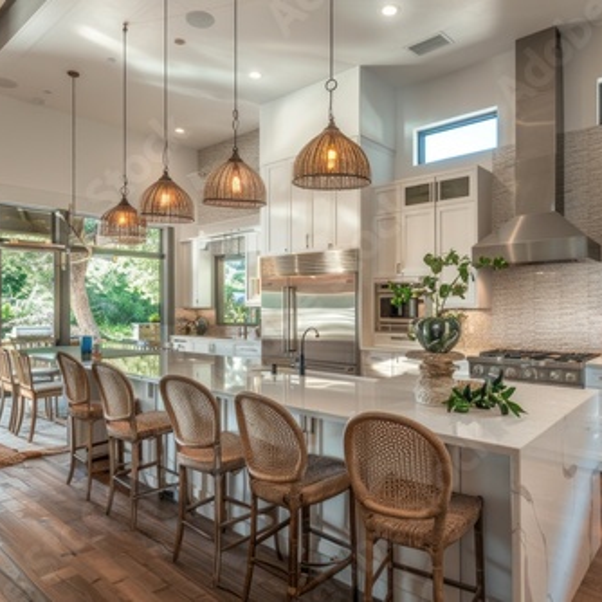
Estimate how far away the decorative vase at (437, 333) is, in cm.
225.8
